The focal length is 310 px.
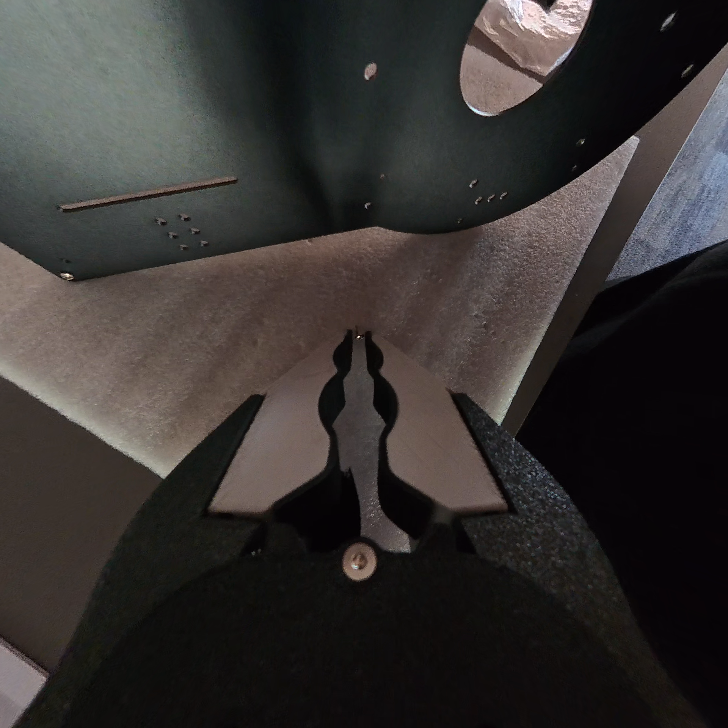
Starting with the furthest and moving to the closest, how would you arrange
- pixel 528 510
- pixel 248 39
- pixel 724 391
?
pixel 724 391, pixel 248 39, pixel 528 510

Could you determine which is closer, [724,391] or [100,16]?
[100,16]

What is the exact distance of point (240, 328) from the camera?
15.3cm

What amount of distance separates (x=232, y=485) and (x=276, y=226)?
123mm

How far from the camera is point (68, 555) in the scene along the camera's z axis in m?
0.130

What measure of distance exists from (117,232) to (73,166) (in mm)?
30

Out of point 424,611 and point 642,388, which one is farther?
point 642,388

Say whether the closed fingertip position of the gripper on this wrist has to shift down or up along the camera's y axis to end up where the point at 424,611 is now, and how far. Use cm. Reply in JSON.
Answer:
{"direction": "down", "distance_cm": 5.1}

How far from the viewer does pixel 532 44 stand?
0.682 ft

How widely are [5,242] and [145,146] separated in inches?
3.08

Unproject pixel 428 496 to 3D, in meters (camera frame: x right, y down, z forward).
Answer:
(0.014, 0.029, 0.066)

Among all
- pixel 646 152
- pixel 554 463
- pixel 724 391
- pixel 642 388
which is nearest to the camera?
pixel 724 391

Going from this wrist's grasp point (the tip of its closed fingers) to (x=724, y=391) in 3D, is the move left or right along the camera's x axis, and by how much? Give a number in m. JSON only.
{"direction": "right", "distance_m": 0.132}

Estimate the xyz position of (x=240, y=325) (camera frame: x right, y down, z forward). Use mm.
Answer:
(-62, -19, 153)

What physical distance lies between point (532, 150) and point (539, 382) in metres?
0.107

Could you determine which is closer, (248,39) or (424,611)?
(424,611)

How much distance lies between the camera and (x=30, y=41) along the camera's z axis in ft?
0.248

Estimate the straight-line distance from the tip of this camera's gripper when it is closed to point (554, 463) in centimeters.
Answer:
11.9

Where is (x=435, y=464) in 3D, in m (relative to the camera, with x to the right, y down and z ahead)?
(0.017, 0.024, 0.073)

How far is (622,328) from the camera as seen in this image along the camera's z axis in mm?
158

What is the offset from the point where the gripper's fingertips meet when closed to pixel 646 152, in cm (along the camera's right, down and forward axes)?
(18.4, -12.3, 4.6)

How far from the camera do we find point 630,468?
131 mm

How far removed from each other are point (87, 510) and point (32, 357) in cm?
7.6

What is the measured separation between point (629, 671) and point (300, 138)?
6.09 inches

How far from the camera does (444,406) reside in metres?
0.091

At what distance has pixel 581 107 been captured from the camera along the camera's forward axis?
11.9 cm

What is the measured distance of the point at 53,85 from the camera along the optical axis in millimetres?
84
